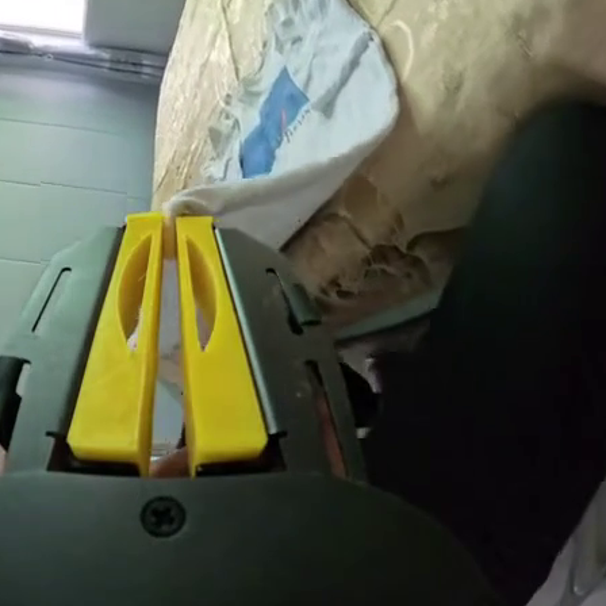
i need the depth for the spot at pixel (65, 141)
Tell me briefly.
2.743 m, roughly.

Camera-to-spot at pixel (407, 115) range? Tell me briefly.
Maybe 0.461 m.

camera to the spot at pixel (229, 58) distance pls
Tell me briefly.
1.095 m from the camera.

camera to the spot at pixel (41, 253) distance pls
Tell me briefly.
Close to 2.396 m.

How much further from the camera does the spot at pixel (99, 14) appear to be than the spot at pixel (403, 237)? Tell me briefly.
Just about 1.926 m.

